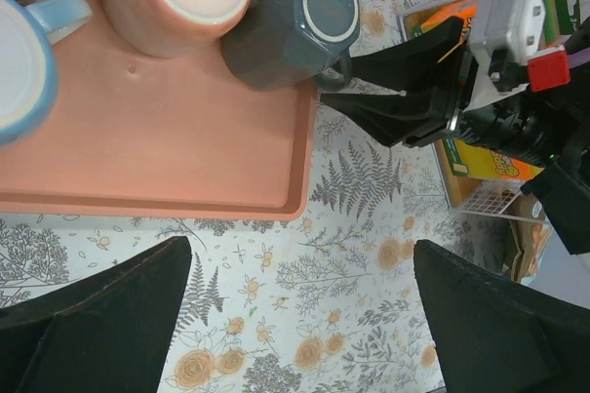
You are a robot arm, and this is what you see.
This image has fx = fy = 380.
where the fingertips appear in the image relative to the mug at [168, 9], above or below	below
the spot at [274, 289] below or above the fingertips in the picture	below
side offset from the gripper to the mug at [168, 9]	8.2 cm left
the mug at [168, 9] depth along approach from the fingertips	15.2 cm
